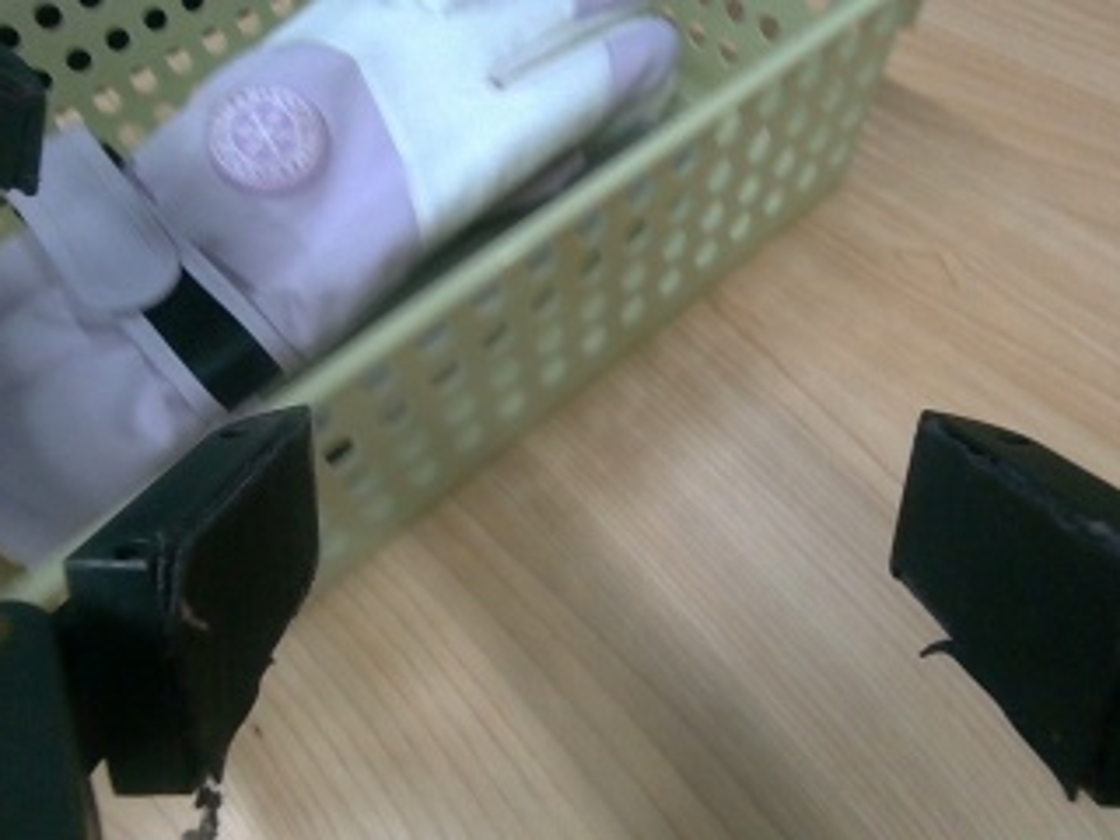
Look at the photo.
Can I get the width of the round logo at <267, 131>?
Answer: ~3.0 centimeters
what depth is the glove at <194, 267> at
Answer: ~18.4 centimeters
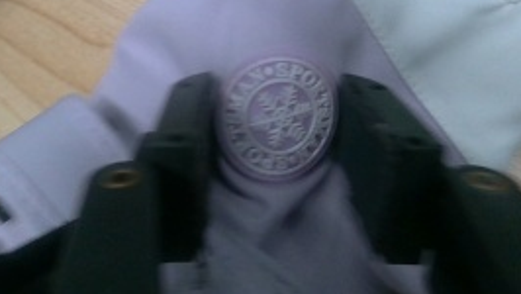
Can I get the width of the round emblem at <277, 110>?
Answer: ~2.5 centimeters
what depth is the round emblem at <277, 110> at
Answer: ~9.3 centimeters
